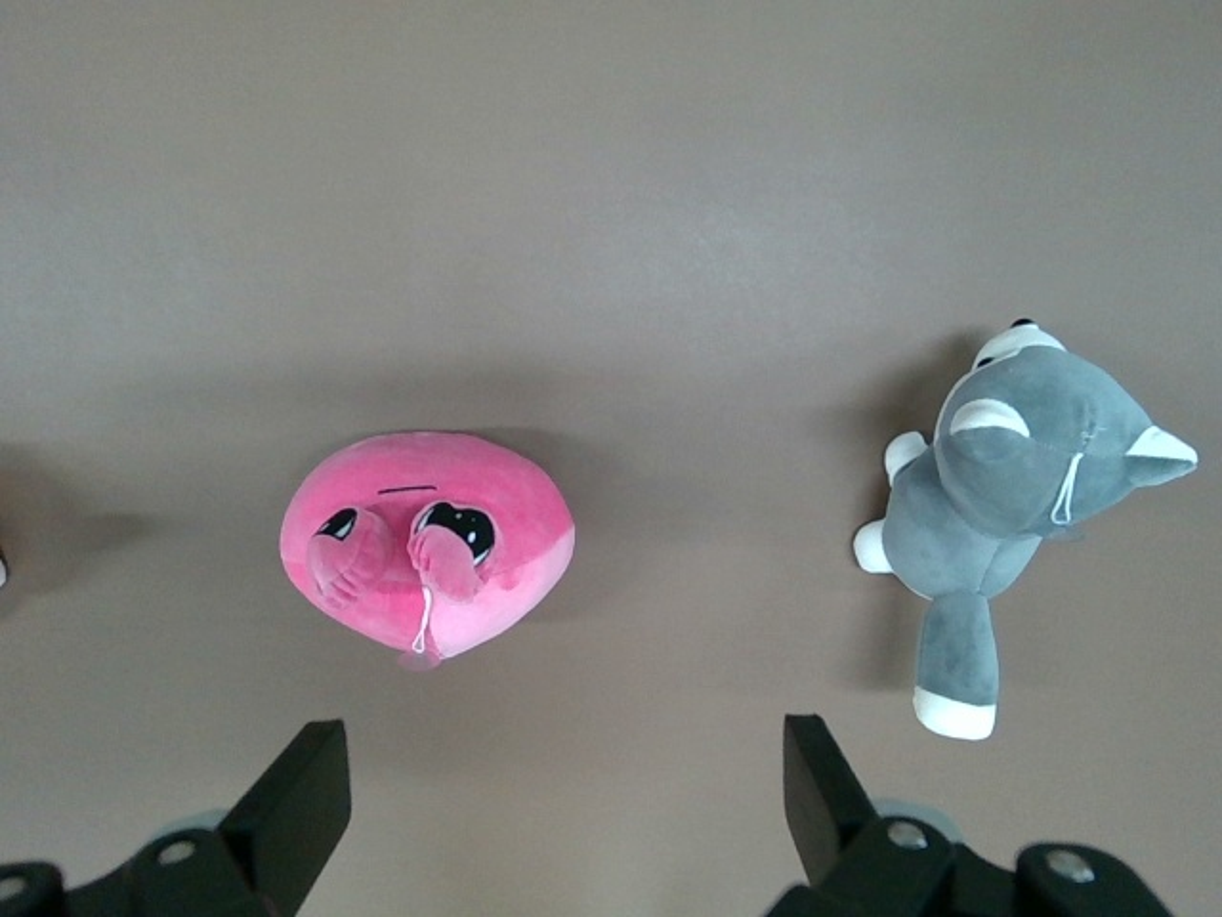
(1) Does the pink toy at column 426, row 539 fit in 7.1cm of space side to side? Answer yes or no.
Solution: No
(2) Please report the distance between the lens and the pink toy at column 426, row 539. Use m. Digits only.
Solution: 0.385
